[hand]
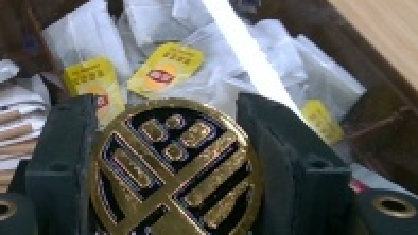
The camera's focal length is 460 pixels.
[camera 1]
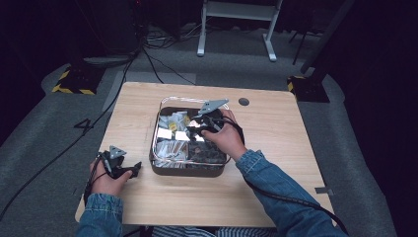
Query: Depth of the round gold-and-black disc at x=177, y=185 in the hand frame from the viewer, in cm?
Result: 8.6 centimeters, roughly.
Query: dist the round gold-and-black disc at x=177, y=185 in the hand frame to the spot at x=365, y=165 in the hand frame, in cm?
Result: ~16.0 centimeters
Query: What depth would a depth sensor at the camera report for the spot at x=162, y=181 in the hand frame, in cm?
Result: About 8.6 centimeters from the camera.
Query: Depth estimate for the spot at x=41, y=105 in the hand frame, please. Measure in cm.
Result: Close to 19.8 centimeters.
